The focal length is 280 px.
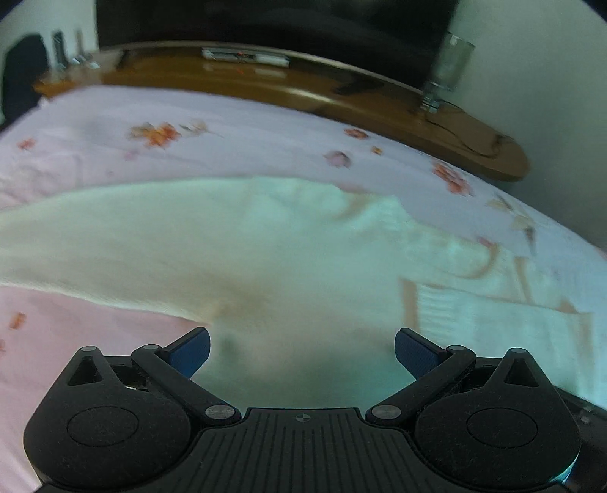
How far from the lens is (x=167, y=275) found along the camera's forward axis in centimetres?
19.5

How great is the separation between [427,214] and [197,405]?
0.972 ft

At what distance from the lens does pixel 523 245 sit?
307 mm

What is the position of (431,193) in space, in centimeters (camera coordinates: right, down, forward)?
(15.7, -8.5, 31.8)

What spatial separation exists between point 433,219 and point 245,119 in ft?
0.86

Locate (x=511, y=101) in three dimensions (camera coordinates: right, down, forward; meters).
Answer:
(0.776, -0.603, 0.713)

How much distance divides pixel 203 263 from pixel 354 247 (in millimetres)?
124

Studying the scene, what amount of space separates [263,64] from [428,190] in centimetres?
69.4

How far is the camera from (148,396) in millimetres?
60

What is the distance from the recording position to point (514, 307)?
0.765 feet

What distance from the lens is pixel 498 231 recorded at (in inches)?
12.14

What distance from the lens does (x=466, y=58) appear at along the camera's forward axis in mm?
602

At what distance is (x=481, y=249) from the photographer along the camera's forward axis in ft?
0.91

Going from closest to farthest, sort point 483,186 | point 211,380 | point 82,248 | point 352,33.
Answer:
point 211,380 → point 82,248 → point 483,186 → point 352,33

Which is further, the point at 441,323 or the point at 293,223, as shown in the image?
the point at 293,223

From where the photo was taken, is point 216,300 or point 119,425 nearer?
point 119,425

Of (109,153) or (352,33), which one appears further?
(352,33)

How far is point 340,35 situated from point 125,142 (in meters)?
0.63

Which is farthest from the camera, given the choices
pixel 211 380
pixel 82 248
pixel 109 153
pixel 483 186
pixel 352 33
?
pixel 352 33

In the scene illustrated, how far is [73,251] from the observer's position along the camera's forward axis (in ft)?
0.60

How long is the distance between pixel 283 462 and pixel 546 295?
1.201 feet

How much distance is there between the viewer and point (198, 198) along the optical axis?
0.795 feet

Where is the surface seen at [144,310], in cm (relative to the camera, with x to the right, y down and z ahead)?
(-11.3, 3.3, 17.6)
